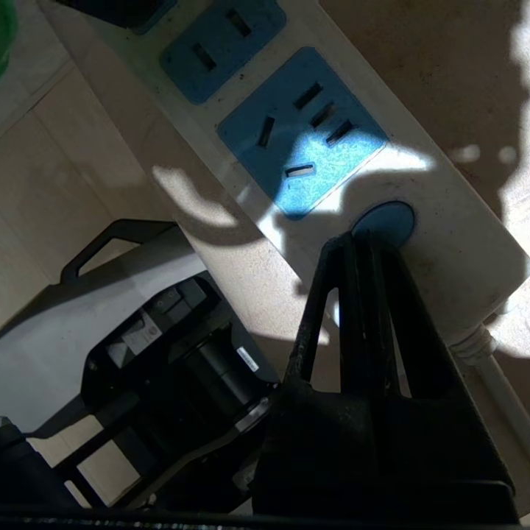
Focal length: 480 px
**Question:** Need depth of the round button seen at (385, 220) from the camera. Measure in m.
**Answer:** Around 0.132 metres.

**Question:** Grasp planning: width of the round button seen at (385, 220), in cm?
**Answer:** Maybe 1.0 centimetres.

